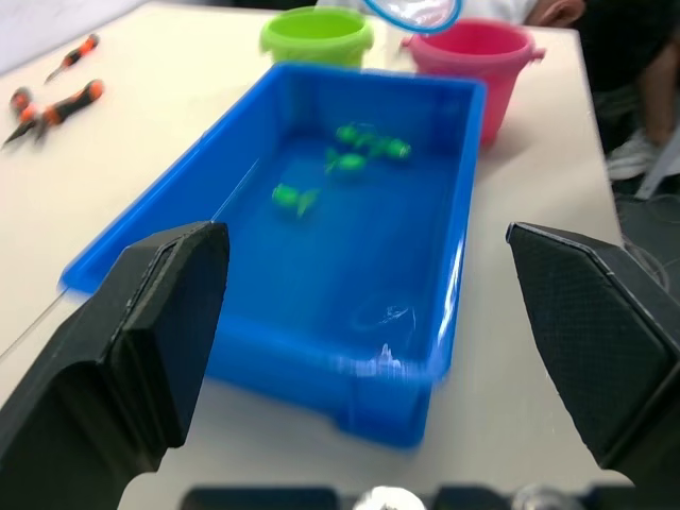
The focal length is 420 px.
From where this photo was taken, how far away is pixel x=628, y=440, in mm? 62 mm
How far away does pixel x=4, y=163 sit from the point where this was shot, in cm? 42.7 cm
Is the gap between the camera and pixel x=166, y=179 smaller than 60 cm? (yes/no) yes
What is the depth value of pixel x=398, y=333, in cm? 24.5 cm
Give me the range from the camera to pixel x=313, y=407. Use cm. 21.3 cm
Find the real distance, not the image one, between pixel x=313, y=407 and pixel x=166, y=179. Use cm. 16.3 cm
